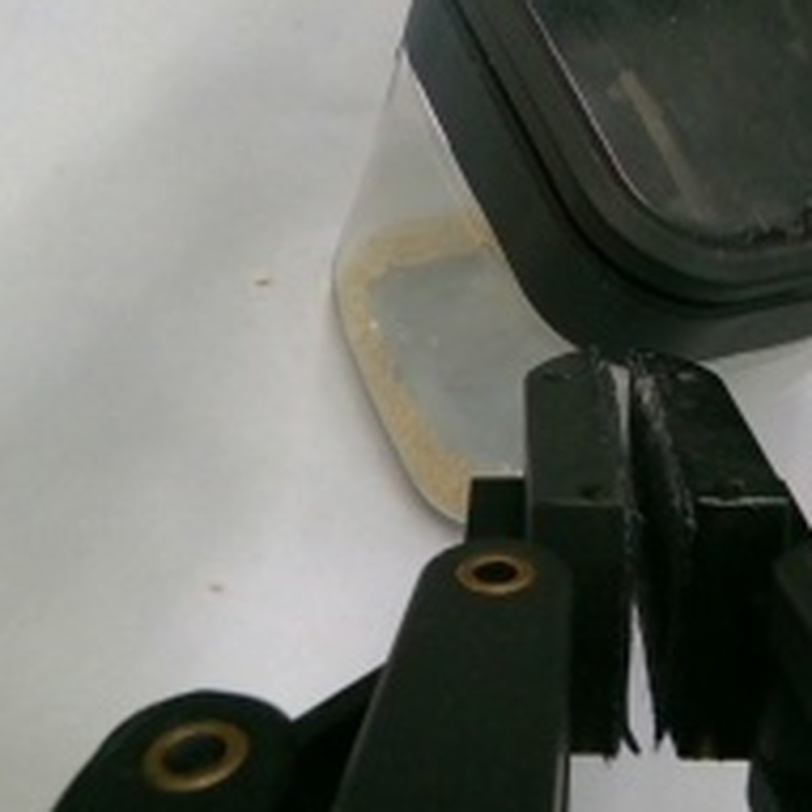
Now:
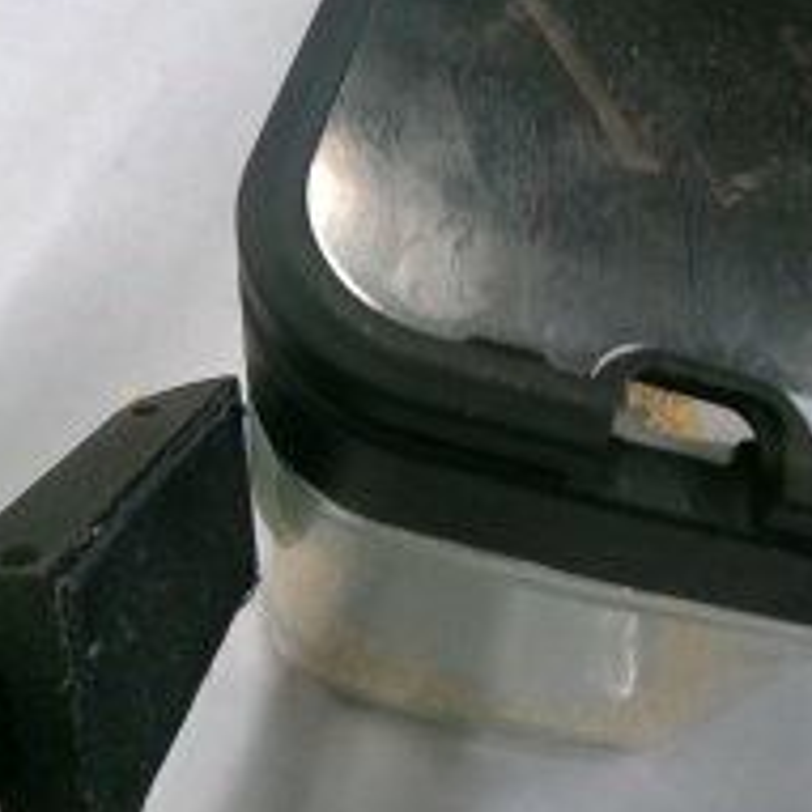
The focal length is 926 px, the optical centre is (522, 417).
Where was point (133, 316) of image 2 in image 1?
[264, 222]
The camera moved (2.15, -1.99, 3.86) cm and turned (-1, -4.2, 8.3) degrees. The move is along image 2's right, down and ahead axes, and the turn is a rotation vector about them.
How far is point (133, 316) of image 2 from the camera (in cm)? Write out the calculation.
Same point in image 1: (264, 222)
Lens distortion: small
Without the rotation = (264, 222) rotated by (1, 4.2, -8.3) degrees = (309, 243)
Disparity in x = 309 - 133 = 176 px
Pixels from centre = 309 - 522 = -213 px
Depth = (focal length * move right - pixels from centre * move ahead) / disparity = (926 * 2.15 - (-213) * 3.86) / 176 = (1990.9 - (-822.18)) / 176 = 2813.08 / 176 = 16.0 cm
